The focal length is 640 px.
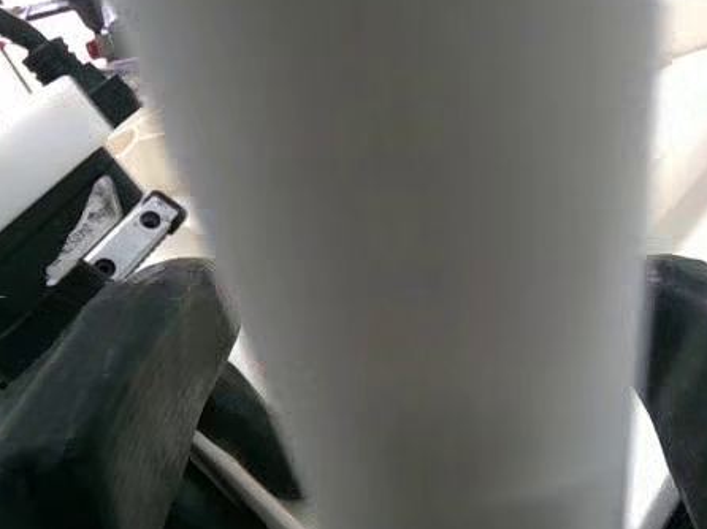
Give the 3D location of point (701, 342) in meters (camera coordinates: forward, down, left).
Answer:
(0.071, 0.009, -0.039)

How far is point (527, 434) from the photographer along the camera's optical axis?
6.3 cm

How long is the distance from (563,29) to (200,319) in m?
0.048

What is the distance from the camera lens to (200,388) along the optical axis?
0.242ft

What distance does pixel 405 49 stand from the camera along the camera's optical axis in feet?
0.160

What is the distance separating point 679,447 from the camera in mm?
77

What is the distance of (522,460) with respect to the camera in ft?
0.210

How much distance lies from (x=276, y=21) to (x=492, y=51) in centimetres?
1.7

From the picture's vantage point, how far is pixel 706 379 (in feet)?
0.230

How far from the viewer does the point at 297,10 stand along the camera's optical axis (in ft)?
0.158

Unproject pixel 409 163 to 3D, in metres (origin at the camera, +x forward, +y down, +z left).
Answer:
(0.052, -0.008, -0.005)

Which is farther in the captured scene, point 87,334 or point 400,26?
point 87,334

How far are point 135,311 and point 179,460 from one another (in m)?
0.017

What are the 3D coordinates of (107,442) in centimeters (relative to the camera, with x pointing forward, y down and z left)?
(6.1, 1.7, 2.3)

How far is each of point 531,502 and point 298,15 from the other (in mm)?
52

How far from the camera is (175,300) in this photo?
0.228 ft

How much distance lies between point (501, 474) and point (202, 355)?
35 mm

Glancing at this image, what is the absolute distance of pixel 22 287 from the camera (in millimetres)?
126
